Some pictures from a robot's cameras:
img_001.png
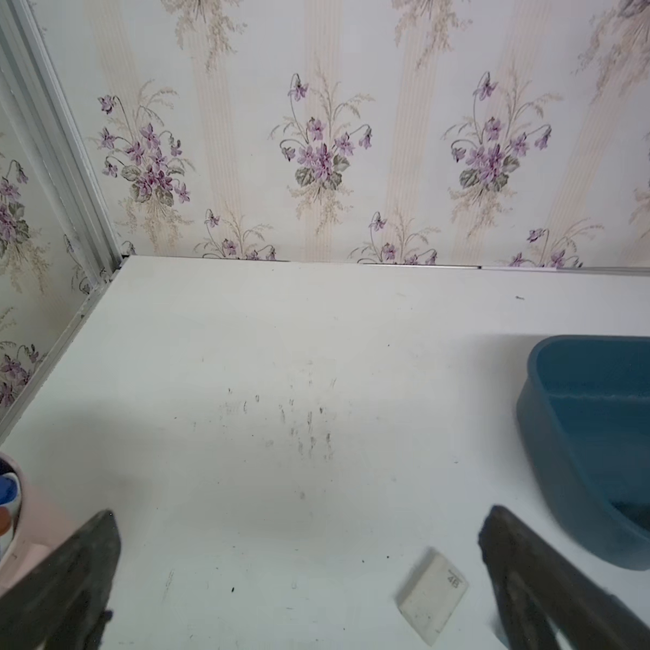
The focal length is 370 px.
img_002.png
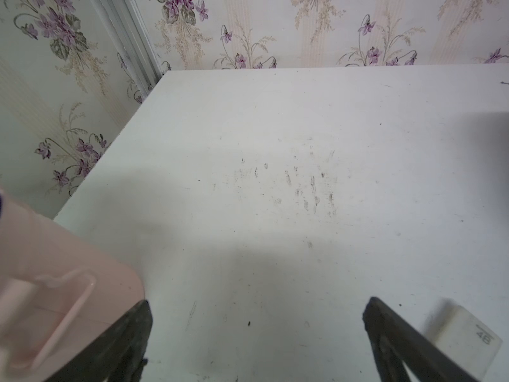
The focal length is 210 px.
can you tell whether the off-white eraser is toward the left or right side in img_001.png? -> right
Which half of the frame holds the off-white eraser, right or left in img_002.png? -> right
